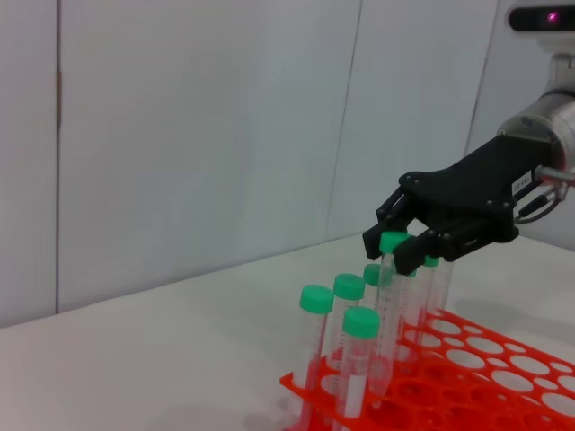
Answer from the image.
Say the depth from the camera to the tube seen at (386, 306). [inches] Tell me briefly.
14.1in from the camera.
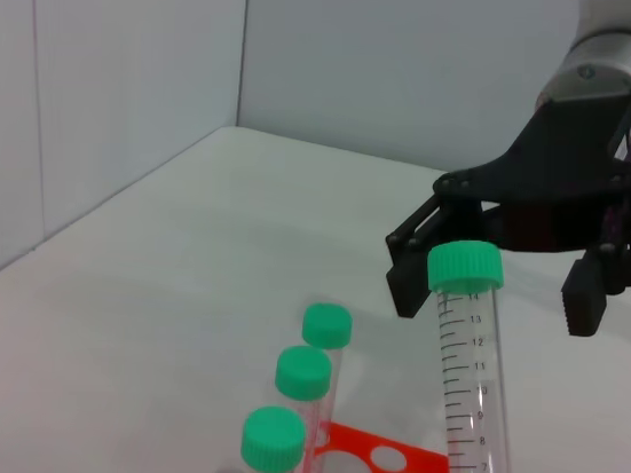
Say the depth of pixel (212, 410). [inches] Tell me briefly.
15.9in from the camera.
